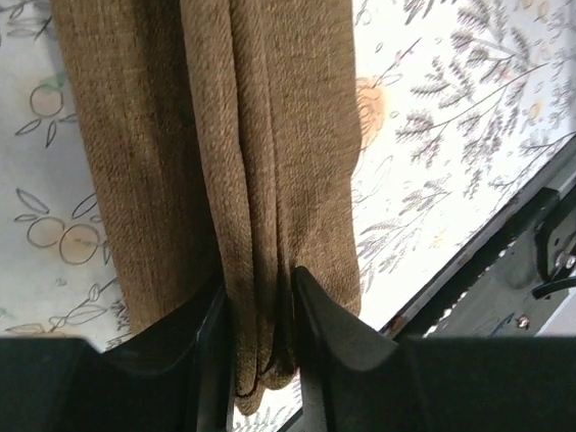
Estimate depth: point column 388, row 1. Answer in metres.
0.169 metres.
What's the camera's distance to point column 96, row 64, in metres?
0.110 metres.
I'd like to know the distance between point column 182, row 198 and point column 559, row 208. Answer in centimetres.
28.5 centimetres.
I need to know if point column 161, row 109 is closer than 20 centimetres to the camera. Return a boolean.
True
